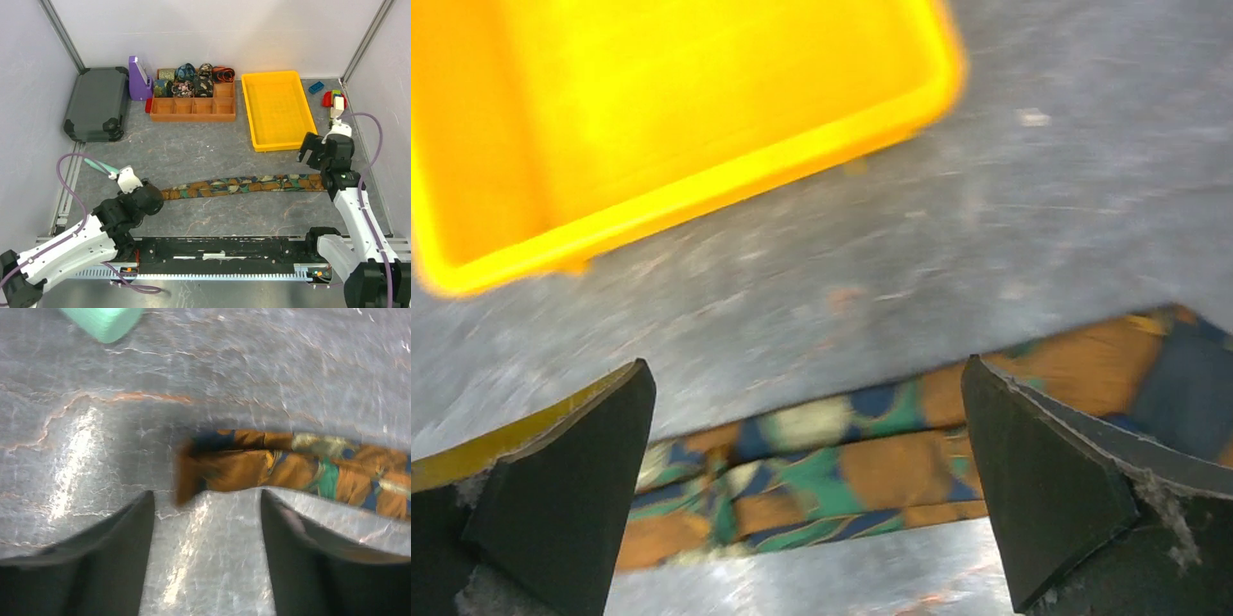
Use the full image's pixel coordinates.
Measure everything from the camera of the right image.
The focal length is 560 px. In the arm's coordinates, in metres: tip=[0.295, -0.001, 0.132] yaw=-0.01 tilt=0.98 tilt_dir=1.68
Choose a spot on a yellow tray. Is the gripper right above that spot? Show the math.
Yellow tray: at (656, 128)
Going straight down, the gripper lands at: (856, 364)
Error right in the image ≈ -0.104 m
Error up in the image ≈ 0.125 m
Image right, in the arm's axes = (cos(yaw), sin(yaw)) = (cos(-0.01), sin(-0.01)) = (1.000, -0.010)
Image up, in the arm's axes = (-sin(yaw), cos(yaw)) = (0.010, 1.000)
Move = error right · image right + error up · image up = -0.104 · (1.000, -0.010) + 0.125 · (0.010, 1.000) = (-0.103, 0.126) m
Target = tip + move = (0.295, -0.001) + (-0.103, 0.126) = (0.192, 0.125) m
Distance to move = √((-0.103)² + 0.126²) = 0.163 m
Lined up (within 0.02 m)? 0.163 ≥ 0.02, so no
